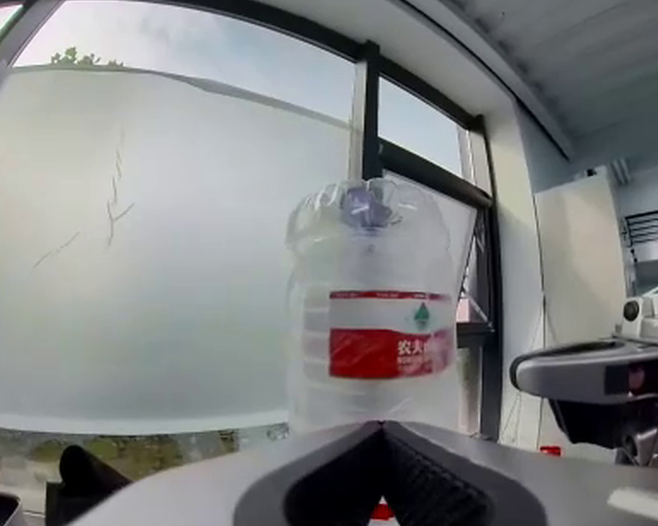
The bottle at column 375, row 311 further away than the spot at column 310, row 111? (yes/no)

No

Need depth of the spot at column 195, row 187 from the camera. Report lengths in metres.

Approx. 0.852 metres

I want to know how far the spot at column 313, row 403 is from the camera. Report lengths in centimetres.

Approx. 27.9 centimetres

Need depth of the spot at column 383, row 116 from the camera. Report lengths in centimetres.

Approx. 128.7 centimetres

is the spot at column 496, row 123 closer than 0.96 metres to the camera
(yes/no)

No

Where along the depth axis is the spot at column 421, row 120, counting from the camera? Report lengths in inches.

Approx. 57.2 inches

